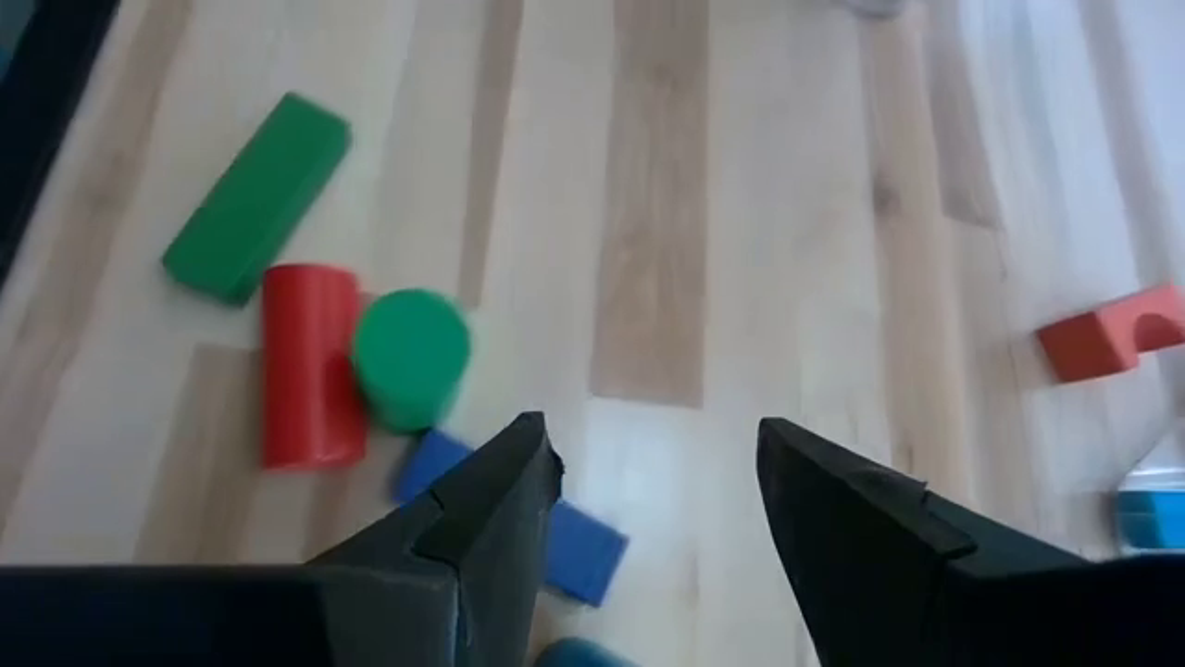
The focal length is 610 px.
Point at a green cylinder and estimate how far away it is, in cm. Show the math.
Location: (413, 345)
Opposite edges: (354, 342), (461, 377)
Size in pixels = sqrt((461 - 354)**2 + (377 - 342)**2) = 113 px
Physical size ~ 2.7 cm
Depth = focal length * physical size / size in pixels = 610 * 2.7 / 113 = 14.6 cm
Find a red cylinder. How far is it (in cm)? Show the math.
Location: (315, 414)
Opposite edges: (312, 265), (315, 467)
Size in pixels = sqrt((315 - 312)**2 + (467 - 265)**2) = 202 px
Physical size ~ 6.0 cm
Depth = focal length * physical size / size in pixels = 610 * 6.0 / 202 = 18.1 cm
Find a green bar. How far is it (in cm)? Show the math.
Location: (219, 256)
Opposite edges: (197, 290), (318, 108)
Size in pixels = sqrt((318 - 197)**2 + (290 - 108)**2) = 219 px
Physical size ~ 7.4 cm
Depth = focal length * physical size / size in pixels = 610 * 7.4 / 219 = 20.6 cm
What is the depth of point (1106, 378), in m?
0.30
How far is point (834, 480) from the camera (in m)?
0.08
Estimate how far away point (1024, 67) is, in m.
0.36
